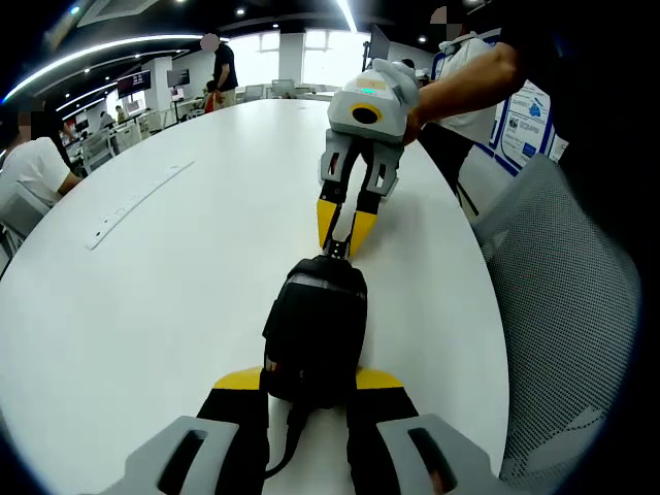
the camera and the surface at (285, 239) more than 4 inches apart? yes
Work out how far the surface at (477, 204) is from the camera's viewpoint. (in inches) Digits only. 77.7
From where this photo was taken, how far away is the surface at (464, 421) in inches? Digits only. 4.7
